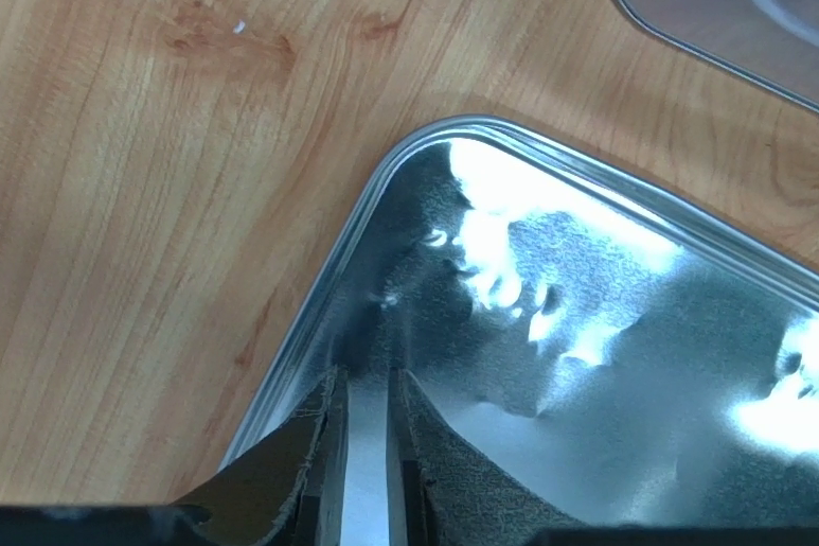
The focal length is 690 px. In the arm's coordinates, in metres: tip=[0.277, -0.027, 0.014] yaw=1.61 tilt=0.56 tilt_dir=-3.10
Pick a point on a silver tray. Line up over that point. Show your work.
Silver tray: pixel (689, 390)
Going straight down, the gripper lands at: (368, 376)
Error right in the image ≈ 0.075 m
Error up in the image ≈ -0.003 m
Image right, in the arm's axes = (cos(yaw), sin(yaw)) = (cos(1.61), sin(1.61)) = (-0.039, 0.999)
Image up, in the arm's axes = (-sin(yaw), cos(yaw)) = (-0.999, -0.039)
Move = error right × image right + error up × image up = 0.075 × (-0.039, 0.999) + (-0.003) × (-0.999, -0.039) = (0.000, 0.075) m
New position = tip + move = (0.277, -0.027) + (0.000, 0.075) = (0.277, 0.048) m
Distance to move = √(0.000² + 0.075²) = 0.075 m
Lined up to begin with (within 0.02 m)? 0.075 ≥ 0.02, so no
